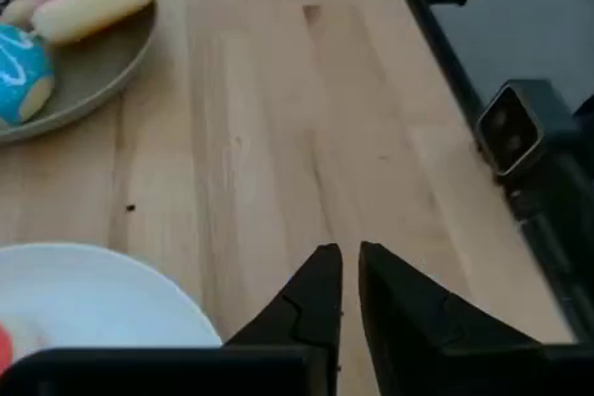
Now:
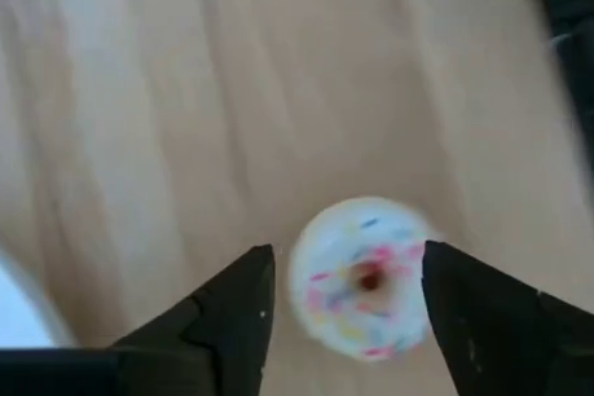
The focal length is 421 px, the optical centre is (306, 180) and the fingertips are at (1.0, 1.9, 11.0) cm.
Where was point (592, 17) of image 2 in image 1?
[540, 212]
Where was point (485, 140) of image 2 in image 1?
[491, 280]
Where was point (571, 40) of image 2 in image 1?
[529, 224]
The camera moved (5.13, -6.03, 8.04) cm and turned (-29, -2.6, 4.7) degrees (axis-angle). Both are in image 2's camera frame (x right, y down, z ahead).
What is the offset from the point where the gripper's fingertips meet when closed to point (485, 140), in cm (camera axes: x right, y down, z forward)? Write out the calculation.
In image 1: (491, 280)
Lens distortion: small
Without the rotation = (491, 280) rotated by (29, 2.6, -4.7) degrees = (517, 45)
Shift in y = 45 − 140 = -95 px
Pixels from centre = 45 − 180 = -135 px
Depth = (focal length × move down − pixels from centre × move ahead) / shift = (421 × (-6.03) − (-135) × 8.04) / (-95) = (-2538.63 − (-1085.4)) / (-95) = -1453.23 / (-95) = 15.3 cm
Right of the camera = (x − centre x) × depth / focal length = (485 − 306) × 15.3 / 421 = 6.5 cm
Down from the camera = (y − centre y) × depth / focal length = (140 − 180) × 15.3 / 421 = -1.5 cm
Offset = (right, down, depth) − fingertips = (6.5, -1.5, 15.3) − (1.0, 1.9, 11.0) = (5.5, -3.4, 4.3) cm
Between the fingers? no
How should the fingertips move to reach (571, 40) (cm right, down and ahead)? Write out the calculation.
In image 1: (529, 224)
Lens distortion: small
Without the rotation = (529, 224) rotated by (29, 2.6, -4.7) degrees = (571, -24)
Shift in y = -24 − 40 = -64 px
Pixels from centre = -24 − 180 = -204 px
Depth = (focal length × move down − pixels from centre × move ahead) / shift = (421 × (-6.03) − (-204) × 8.04) / (-64) = (-2538.63 − (-1640.16)) / (-64) = -898.47 / (-64) = 14.0 cm
Right of the camera = (x − centre x) × depth / focal length = (571 − 306) × 14.0 / 421 = 8.8 cm
Down from the camera = (y − centre y) × depth / focal length = (40 − 180) × 14.0 / 421 = -4.7 cm
Offset = (right, down, depth) − fingertips = (8.8, -4.7, 14.0) − (1.0, 1.9, 11.0) = (7.8, -6.6, 3.0) cm
Between the fingers? no
